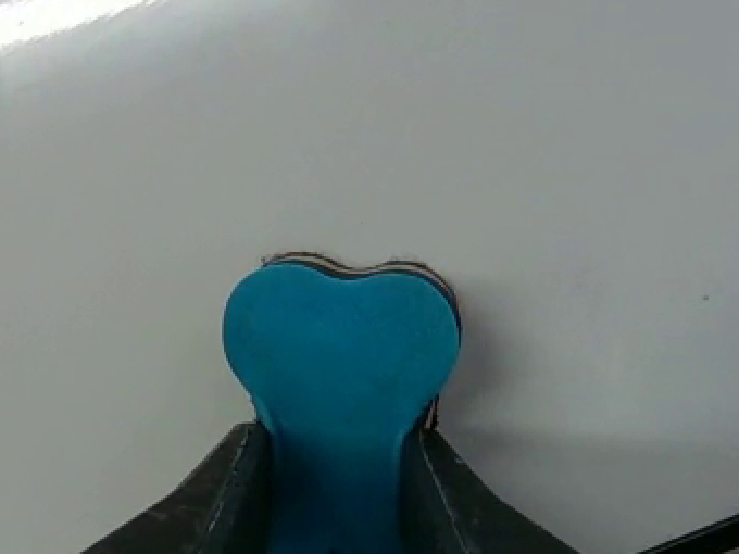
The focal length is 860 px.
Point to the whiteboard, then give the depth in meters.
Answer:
(561,92), 0.149 meters

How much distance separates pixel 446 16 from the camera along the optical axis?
15.2 centimetres

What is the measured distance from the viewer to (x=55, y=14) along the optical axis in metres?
0.165

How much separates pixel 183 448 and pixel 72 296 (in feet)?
0.129

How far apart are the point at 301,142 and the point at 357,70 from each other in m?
0.017

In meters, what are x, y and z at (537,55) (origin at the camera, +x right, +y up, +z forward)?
(0.029, 0.038, 0.149)

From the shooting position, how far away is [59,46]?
16.6cm

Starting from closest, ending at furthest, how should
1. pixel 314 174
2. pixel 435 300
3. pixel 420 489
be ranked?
pixel 420 489
pixel 435 300
pixel 314 174

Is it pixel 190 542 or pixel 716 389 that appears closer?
pixel 190 542

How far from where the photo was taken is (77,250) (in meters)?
0.174

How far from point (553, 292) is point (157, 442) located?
0.286 ft

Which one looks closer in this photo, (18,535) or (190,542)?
(190,542)

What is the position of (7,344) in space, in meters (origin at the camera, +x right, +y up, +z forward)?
(-0.079, -0.015, 0.182)

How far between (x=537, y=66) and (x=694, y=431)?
0.070 meters

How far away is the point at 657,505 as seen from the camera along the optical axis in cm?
15.6

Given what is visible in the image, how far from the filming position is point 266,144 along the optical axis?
0.162m

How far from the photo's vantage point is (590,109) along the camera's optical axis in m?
0.149

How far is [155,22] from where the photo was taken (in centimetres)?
16.2

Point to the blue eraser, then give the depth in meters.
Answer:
(340, 344), 0.140 meters
